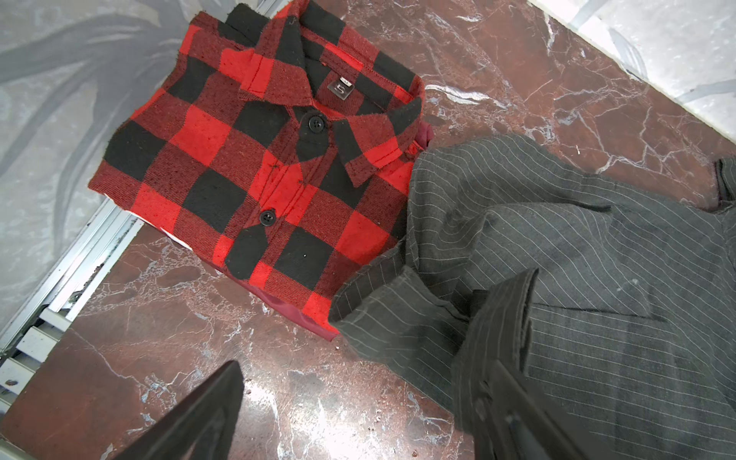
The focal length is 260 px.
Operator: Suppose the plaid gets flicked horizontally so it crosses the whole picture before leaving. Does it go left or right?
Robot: Right
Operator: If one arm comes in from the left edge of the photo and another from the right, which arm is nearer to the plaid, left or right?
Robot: Left
